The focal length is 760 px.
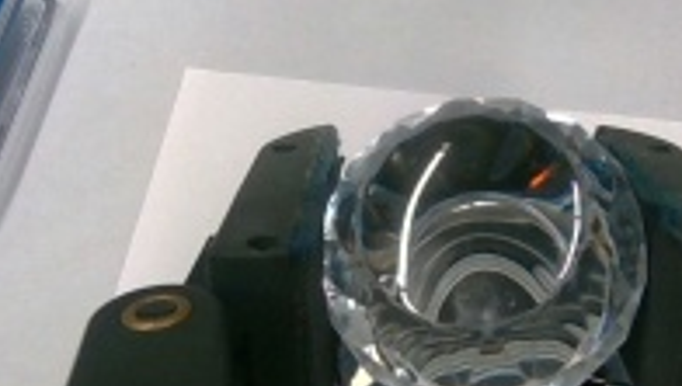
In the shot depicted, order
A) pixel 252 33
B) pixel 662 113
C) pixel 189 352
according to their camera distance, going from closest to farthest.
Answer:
pixel 189 352 → pixel 662 113 → pixel 252 33

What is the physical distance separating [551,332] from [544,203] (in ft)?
0.051

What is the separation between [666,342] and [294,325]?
43mm

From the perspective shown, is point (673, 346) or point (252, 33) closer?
point (673, 346)

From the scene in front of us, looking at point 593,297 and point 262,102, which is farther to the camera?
point 262,102

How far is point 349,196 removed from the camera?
0.304 ft

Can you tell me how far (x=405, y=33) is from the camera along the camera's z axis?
0.164 meters

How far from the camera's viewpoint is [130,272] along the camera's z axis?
15.4cm

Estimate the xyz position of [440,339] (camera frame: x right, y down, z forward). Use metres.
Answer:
(0.011, 0.017, 0.085)

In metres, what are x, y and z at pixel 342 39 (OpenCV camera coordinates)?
(0.001, -0.033, 0.166)

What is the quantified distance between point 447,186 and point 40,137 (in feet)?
0.362

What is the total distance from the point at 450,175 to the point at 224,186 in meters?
0.075

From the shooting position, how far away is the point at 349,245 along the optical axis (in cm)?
9.0

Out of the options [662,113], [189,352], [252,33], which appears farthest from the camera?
[252,33]

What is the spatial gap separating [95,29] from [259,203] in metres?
0.105

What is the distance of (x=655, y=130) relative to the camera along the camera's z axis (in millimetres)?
144

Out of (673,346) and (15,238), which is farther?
(15,238)

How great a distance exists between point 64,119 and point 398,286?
0.109 m

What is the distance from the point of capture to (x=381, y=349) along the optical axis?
85 millimetres

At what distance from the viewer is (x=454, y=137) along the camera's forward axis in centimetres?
9.2

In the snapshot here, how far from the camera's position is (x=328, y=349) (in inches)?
3.57

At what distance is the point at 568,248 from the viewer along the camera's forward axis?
3.46 inches

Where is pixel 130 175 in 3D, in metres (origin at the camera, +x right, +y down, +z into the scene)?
(-0.043, -0.003, 0.163)
